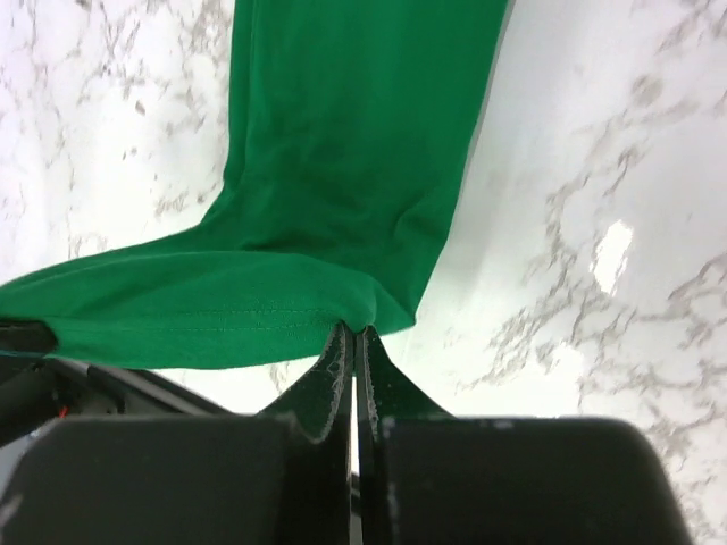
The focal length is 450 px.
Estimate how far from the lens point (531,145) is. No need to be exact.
roughly 23 centimeters
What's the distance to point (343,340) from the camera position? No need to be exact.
roughly 13 centimeters
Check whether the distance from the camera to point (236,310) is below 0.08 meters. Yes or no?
no
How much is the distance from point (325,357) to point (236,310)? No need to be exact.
roughly 6 centimeters
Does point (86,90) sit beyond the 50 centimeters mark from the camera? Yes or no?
no
